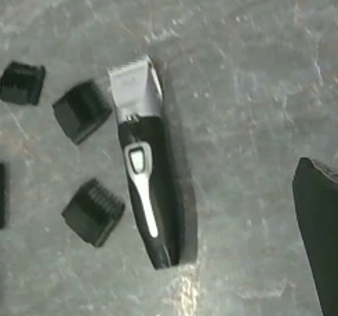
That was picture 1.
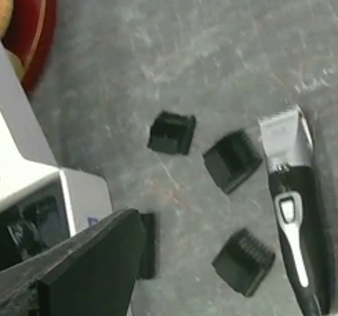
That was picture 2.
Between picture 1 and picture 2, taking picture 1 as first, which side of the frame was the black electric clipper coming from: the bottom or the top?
the top

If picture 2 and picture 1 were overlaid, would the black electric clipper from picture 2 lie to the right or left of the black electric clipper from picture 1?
right

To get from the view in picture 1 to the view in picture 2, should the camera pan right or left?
left

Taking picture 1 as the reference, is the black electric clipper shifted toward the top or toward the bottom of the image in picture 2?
toward the bottom

